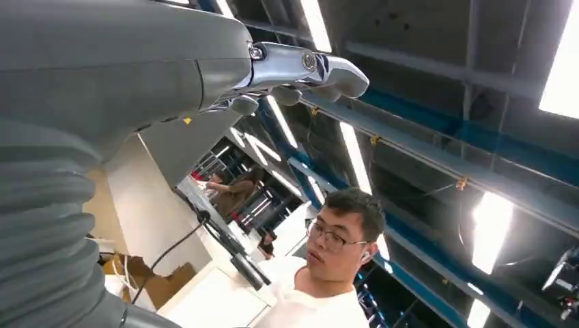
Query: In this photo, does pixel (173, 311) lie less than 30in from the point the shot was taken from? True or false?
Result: True
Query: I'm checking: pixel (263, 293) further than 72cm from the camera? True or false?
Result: False
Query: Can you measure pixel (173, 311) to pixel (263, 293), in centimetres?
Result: 16.5
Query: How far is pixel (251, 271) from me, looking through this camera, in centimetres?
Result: 50.4
